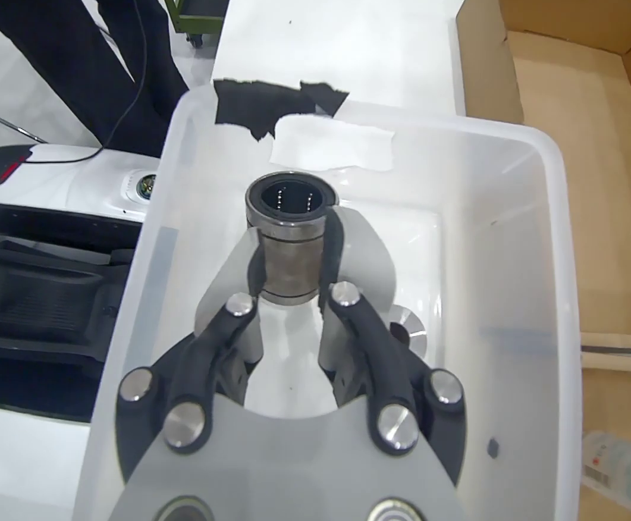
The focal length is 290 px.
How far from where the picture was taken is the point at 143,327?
0.118m

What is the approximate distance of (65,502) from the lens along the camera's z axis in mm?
375

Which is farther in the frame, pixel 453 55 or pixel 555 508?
pixel 453 55

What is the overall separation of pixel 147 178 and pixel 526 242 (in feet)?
1.684

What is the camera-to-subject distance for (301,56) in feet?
0.821

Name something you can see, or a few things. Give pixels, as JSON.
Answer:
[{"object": "steel linear bearing", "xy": [289, 223]}, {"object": "clear plastic bin", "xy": [553, 236]}]

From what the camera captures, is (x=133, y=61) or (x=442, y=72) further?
(x=133, y=61)

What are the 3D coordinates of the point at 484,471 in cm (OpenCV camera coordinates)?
(9.3, 11.7, 16.3)

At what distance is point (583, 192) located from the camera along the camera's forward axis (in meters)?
0.237

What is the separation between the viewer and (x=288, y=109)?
0.134 meters

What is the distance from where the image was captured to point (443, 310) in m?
0.215

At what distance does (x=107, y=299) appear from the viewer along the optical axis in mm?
503

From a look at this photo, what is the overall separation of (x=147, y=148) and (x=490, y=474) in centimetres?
85.7

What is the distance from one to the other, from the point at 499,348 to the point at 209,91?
0.684 ft

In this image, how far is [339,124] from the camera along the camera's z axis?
0.461 ft

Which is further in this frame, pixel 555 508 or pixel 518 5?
pixel 518 5

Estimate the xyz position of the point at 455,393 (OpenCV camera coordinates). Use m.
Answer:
(0.034, 0.033, 0.073)

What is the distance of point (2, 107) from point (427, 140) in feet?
4.318
